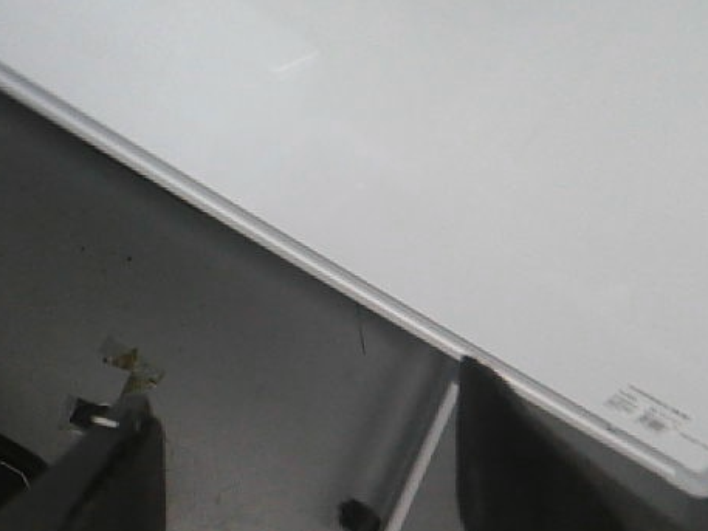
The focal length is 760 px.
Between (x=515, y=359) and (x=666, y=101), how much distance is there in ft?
0.64

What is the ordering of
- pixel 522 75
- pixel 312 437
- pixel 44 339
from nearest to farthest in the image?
pixel 522 75 → pixel 44 339 → pixel 312 437

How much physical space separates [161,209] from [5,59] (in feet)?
2.32

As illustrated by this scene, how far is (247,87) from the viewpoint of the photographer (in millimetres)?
417

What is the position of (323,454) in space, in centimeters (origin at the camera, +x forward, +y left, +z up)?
(115.0, 4.7, -28.2)

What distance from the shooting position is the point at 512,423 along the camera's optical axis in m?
0.10

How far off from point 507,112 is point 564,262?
0.10 meters

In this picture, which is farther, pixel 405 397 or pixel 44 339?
pixel 405 397

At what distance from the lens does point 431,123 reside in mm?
405

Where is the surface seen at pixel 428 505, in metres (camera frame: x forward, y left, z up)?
(1.181, -0.111, -0.362)

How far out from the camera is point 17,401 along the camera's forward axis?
1.03 meters

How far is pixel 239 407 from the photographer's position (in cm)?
112.5

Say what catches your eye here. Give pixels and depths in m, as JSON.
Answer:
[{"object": "slim metal leg", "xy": [415, 482], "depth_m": 1.063}, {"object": "whiteboard", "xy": [429, 71], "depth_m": 0.387}]

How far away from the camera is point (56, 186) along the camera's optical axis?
110.7 centimetres

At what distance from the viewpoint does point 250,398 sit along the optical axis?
1.13m

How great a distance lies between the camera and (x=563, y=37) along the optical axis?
1.184 ft

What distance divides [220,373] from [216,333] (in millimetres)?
60

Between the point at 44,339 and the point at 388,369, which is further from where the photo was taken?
the point at 388,369
